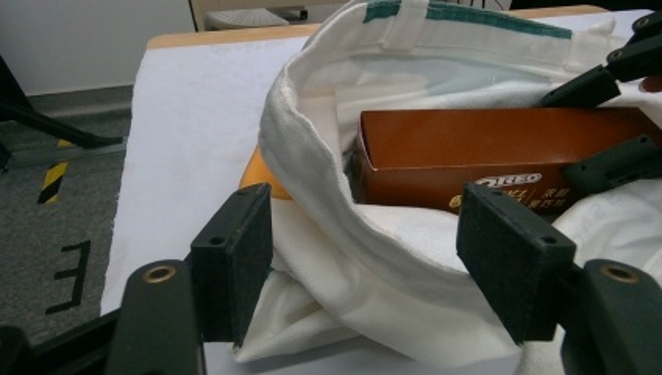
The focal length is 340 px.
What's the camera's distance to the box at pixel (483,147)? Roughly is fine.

0.19 m.

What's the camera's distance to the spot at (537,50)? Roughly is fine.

0.25 m.

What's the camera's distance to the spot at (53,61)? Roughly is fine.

1.17 m.

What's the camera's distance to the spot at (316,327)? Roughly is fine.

0.15 m.

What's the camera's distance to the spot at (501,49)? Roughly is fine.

0.24 m.

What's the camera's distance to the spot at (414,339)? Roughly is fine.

0.14 m.

